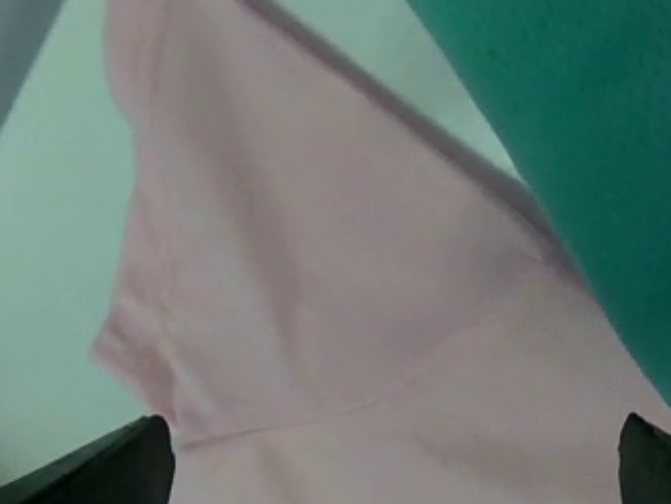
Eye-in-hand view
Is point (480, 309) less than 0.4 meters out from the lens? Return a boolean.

True

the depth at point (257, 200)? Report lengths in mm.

228 millimeters

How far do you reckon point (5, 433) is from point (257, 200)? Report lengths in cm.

31.8 centimeters

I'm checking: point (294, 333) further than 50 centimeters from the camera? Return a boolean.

False

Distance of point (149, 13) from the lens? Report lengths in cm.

22.8 centimeters

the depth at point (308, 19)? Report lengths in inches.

7.5 inches

